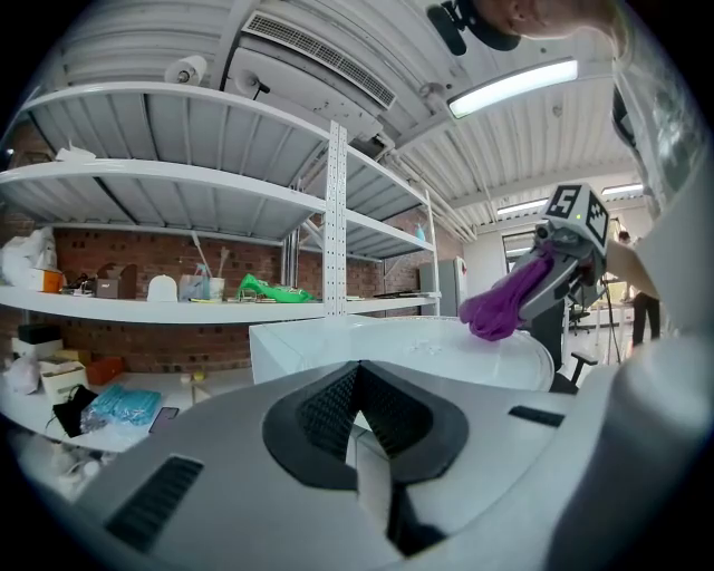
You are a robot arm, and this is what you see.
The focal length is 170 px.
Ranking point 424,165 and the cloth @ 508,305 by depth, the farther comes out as point 424,165.
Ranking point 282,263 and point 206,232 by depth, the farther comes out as point 282,263.
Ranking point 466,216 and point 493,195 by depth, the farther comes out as point 466,216.
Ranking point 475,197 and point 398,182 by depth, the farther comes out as point 475,197.
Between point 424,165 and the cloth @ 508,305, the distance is 2.75 m.
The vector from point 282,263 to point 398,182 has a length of 0.99 m.
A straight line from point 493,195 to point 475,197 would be 0.34 m long.
